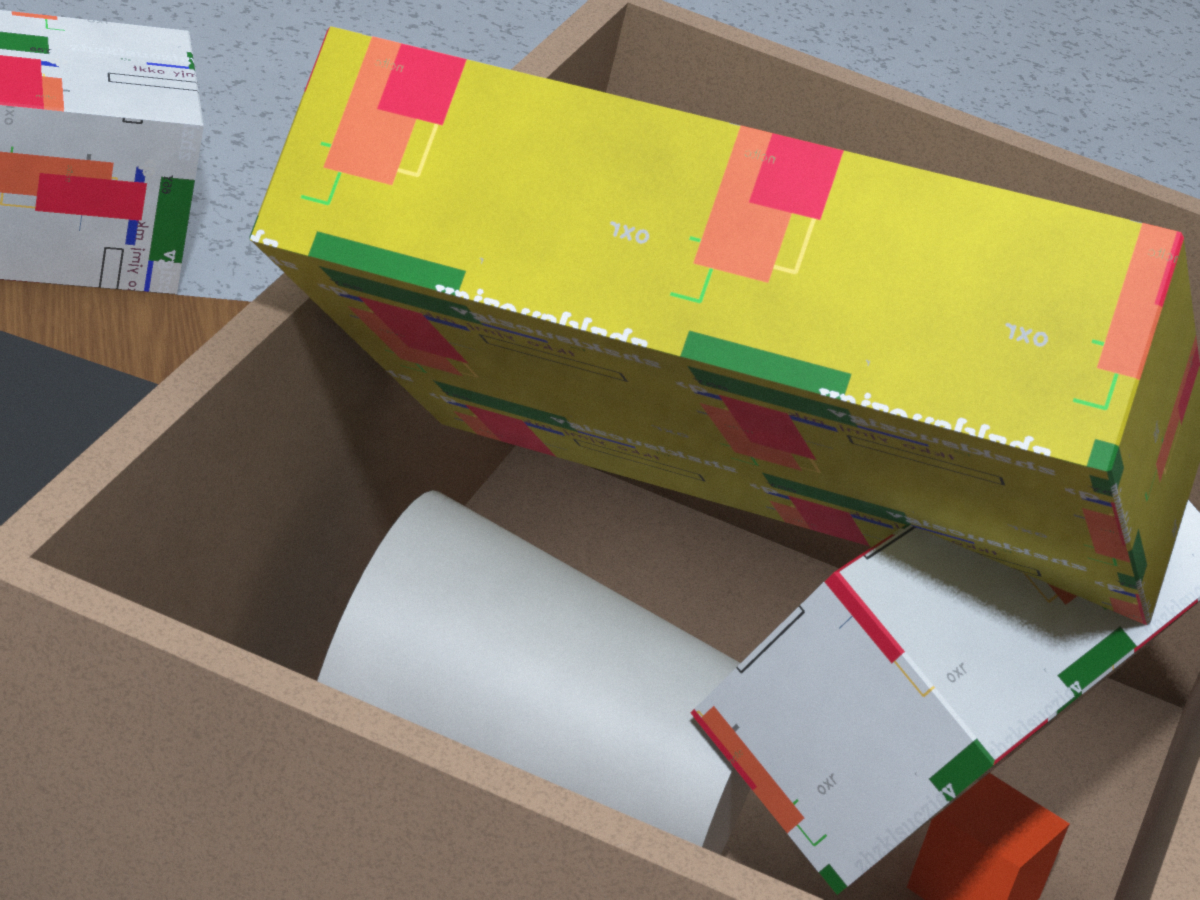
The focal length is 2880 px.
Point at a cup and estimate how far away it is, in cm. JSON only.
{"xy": [537, 670], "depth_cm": 76.1}
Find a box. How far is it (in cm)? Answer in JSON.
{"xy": [750, 313], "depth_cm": 63.1}
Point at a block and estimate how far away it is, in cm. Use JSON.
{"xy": [988, 847], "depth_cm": 81.3}
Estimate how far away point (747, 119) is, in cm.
90.1
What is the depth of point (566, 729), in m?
0.758
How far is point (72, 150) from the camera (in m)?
0.980
